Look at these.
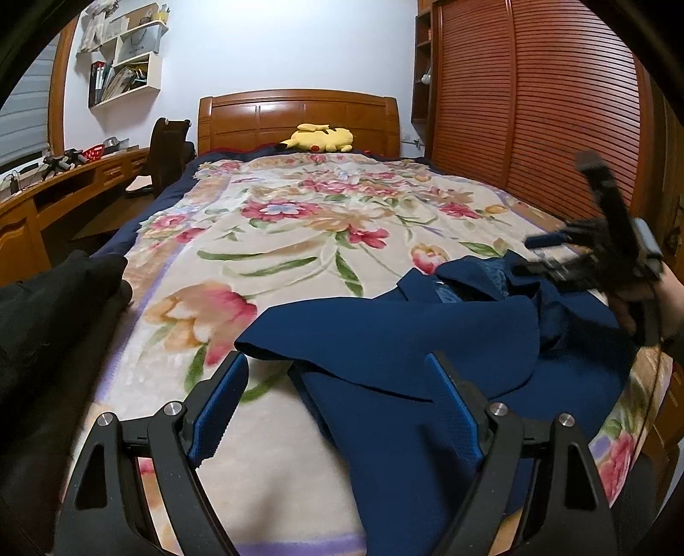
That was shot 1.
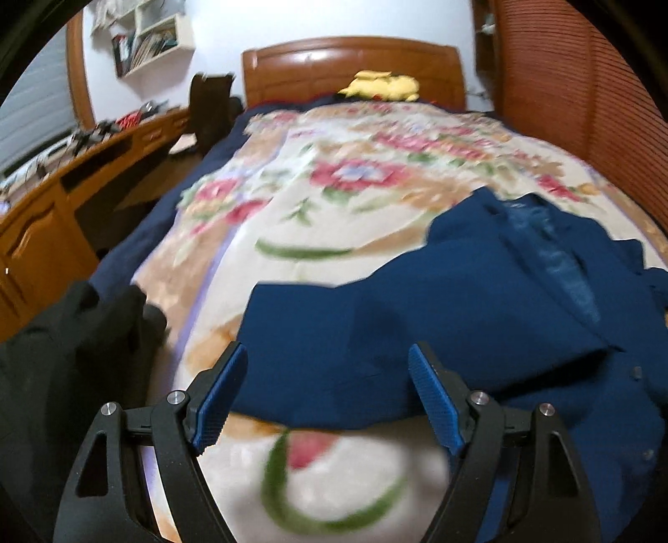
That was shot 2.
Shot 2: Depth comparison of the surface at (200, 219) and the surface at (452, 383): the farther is the surface at (200, 219).
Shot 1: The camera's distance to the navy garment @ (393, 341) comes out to 19.3 centimeters.
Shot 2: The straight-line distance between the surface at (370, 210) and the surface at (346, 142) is 40.1 centimeters.
